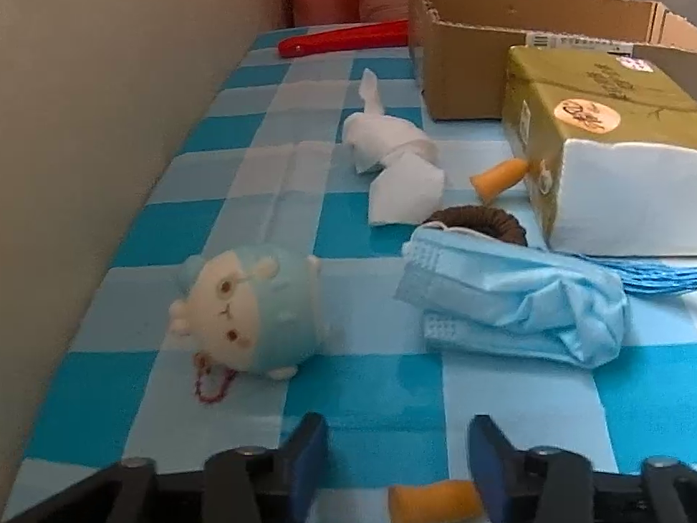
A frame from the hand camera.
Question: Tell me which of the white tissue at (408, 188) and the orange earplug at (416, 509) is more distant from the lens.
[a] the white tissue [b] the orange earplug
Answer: a

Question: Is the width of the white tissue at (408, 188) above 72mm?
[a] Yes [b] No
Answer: b

